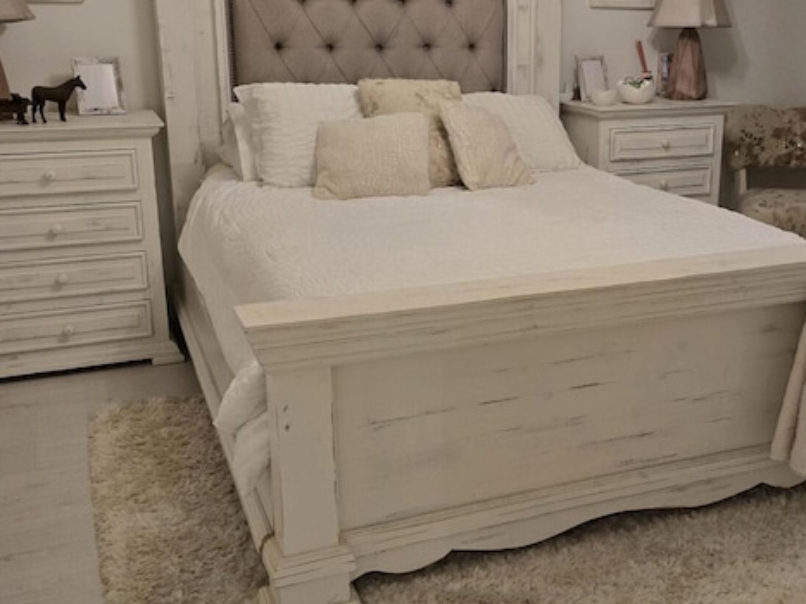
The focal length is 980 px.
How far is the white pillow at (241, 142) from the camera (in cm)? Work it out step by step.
Endpoints: (231, 103), (245, 181)
True size ≈ 26.1 cm
Apparent size = sqrt((245 - 231)^2 + (181 - 103)^2) = 79 px
Distance from the camera = focal length * true size / apparent size = 980 * 26.1 / 79 = 323.8 cm
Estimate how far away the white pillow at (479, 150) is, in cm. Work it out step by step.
Endpoints: (464, 99), (493, 189)
True size ≈ 30.4 cm
Apparent size = sqrt((493 - 464)^2 + (189 - 99)^2) = 95 px
Distance from the camera = focal length * true size / apparent size = 980 * 30.4 / 95 = 313.6 cm
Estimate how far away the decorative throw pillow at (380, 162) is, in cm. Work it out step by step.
Endpoints: (313, 156), (430, 156)
True size ≈ 35.1 cm
Apparent size = 430 - 313 = 117 px
Distance from the camera = focal length * true size / apparent size = 980 * 35.1 / 117 = 294.0 cm
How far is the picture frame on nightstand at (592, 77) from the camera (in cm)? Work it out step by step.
Endpoints: (591, 56), (594, 103)
True size ≈ 19.5 cm
Apparent size = sqrt((594 - 591)^2 + (103 - 56)^2) = 47 px
Distance from the camera = focal length * true size / apparent size = 980 * 19.5 / 47 = 406.6 cm
